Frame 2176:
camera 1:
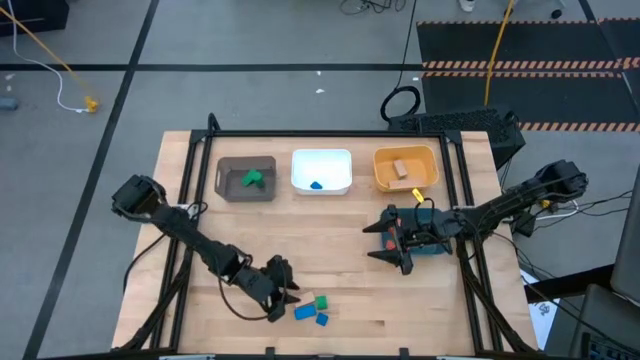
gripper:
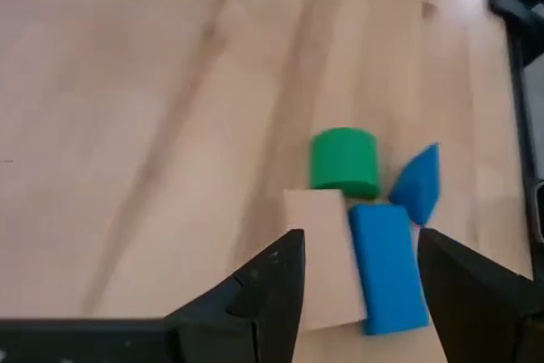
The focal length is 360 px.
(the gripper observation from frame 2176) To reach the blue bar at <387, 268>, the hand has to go right.
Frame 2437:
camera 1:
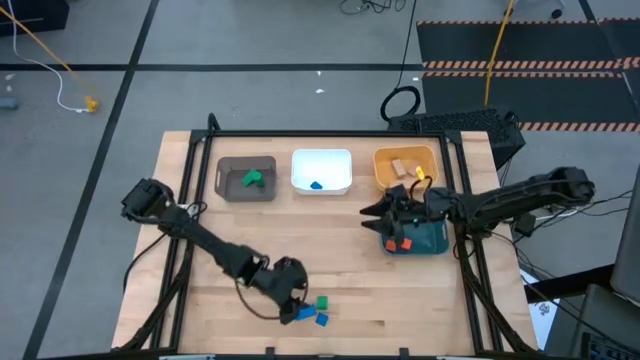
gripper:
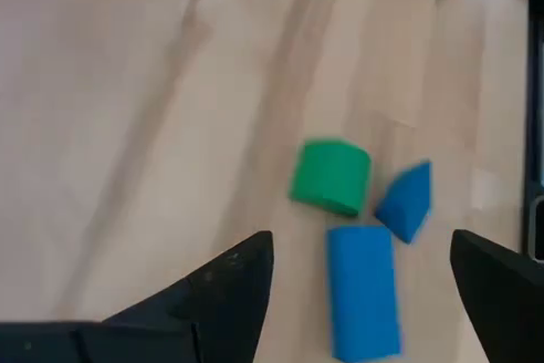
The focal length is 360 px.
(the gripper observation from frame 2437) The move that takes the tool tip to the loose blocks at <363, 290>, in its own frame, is 0.007 metres right, 0.043 metres down and 0.040 metres forward.
